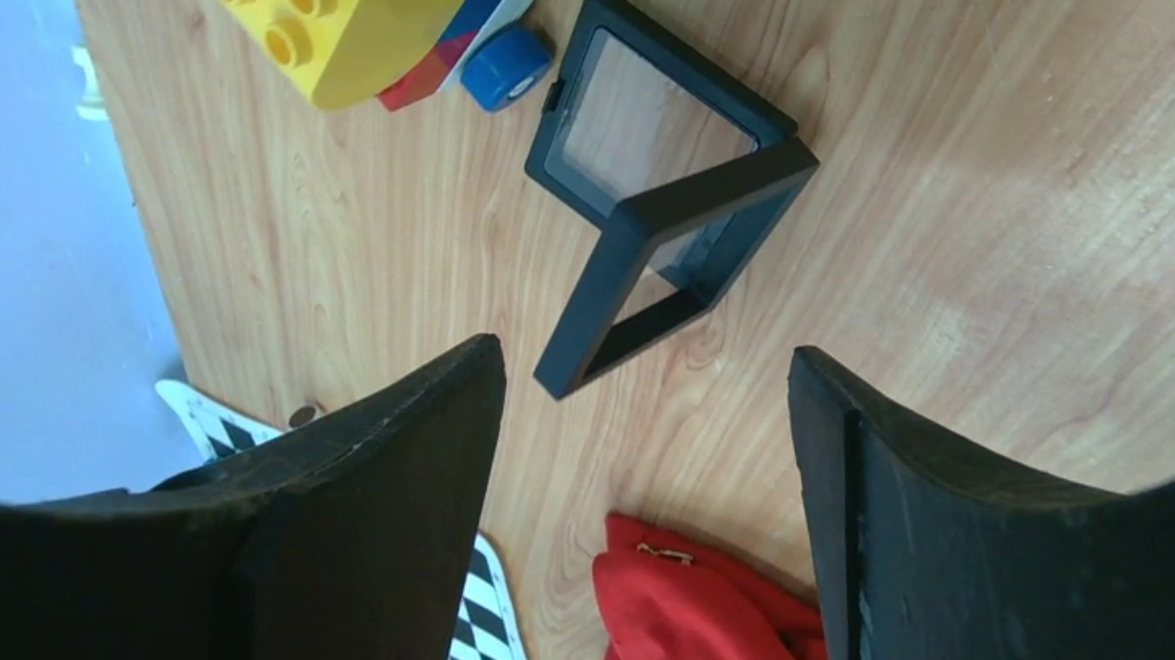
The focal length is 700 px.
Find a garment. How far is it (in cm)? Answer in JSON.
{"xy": [704, 604], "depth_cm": 28.2}
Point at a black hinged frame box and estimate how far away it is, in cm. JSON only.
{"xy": [664, 191], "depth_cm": 15.2}
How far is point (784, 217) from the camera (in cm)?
21.0
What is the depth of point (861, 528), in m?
0.088
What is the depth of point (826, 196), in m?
0.200
